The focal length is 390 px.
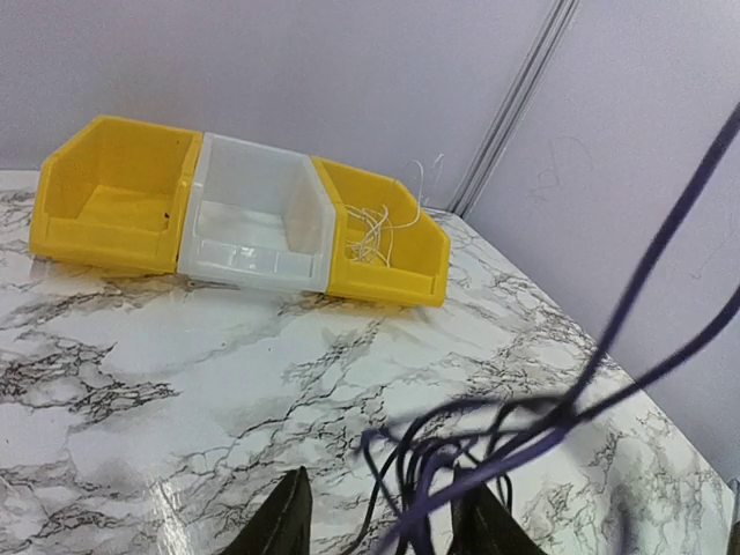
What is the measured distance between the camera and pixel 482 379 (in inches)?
13.57

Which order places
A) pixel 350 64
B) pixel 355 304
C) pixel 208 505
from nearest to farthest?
pixel 208 505, pixel 355 304, pixel 350 64

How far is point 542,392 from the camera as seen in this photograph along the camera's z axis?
364 mm

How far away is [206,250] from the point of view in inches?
10.59

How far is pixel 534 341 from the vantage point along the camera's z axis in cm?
44.5

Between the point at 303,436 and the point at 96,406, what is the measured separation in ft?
0.417

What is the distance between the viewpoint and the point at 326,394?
261 millimetres

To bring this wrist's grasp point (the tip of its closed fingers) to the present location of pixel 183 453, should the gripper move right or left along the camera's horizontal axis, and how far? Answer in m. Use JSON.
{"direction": "left", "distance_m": 0.107}

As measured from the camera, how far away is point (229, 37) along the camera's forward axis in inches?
14.89

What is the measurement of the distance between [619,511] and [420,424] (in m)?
0.205

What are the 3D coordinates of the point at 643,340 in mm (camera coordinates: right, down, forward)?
(419, 87, 513)

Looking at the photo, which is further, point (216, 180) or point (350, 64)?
point (350, 64)

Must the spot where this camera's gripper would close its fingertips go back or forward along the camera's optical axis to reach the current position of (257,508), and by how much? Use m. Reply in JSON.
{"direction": "forward", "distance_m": 0.082}

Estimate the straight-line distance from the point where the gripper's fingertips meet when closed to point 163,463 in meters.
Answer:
0.145

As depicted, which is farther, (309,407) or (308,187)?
(308,187)

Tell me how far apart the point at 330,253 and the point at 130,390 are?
0.605 ft

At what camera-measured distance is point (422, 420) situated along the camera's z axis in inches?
10.83

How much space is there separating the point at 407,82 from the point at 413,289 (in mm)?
369

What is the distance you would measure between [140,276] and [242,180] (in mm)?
173

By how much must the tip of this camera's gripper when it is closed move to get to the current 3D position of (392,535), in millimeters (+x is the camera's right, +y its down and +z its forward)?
(8, 89, 97)

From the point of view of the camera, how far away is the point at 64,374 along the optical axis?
178 mm

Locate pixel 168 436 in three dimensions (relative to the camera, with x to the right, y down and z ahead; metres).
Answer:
(-0.117, 0.084, 0.185)

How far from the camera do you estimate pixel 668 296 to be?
0.483 meters

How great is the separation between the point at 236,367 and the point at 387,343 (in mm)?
136

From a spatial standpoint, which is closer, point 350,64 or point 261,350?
point 261,350

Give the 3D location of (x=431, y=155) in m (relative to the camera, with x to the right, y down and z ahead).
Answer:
(0.098, -0.233, 0.673)

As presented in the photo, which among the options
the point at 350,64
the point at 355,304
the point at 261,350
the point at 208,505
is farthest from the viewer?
the point at 350,64
